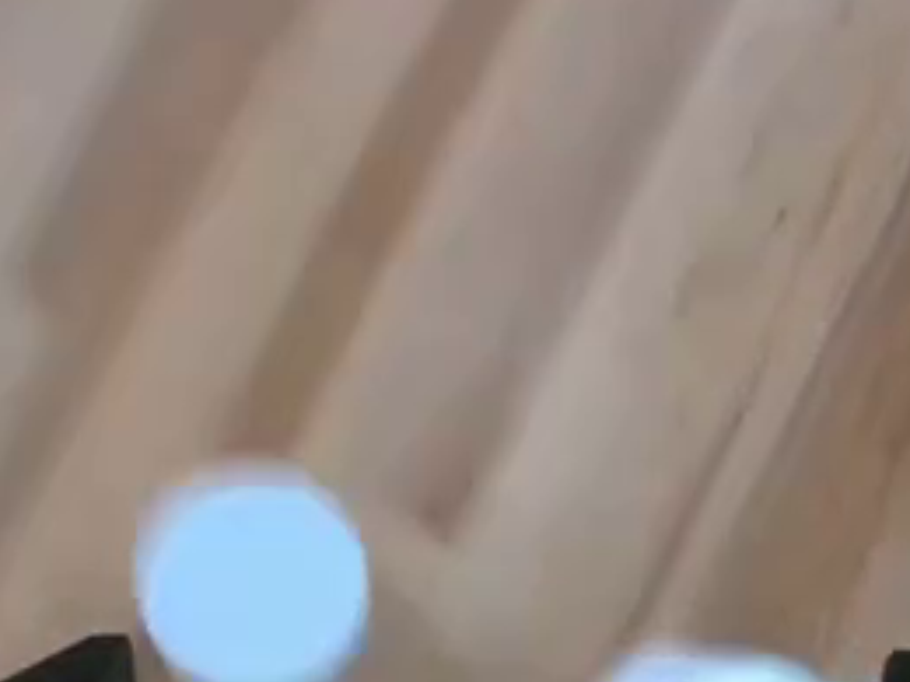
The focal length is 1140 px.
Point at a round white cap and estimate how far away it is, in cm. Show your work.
Position in the image: (250, 550)
Opposite edges: (138, 584), (365, 584)
Size in pixels = 365 - 138 = 227 px
Real size ≈ 3.6 cm
Depth = focal length × real size / size in pixels = 1140 × 3.6 / 227 = 18.1 cm
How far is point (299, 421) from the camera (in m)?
0.25
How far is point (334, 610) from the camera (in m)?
0.18
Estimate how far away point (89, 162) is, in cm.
24.9
